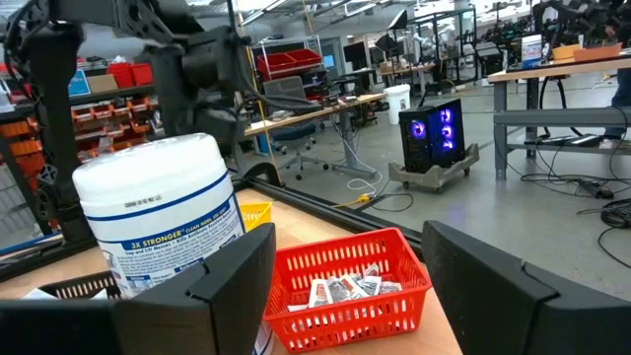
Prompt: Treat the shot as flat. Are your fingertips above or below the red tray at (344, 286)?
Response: above

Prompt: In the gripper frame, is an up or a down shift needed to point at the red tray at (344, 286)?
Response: down

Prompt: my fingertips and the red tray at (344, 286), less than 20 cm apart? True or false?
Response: false

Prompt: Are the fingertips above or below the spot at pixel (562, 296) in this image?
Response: above

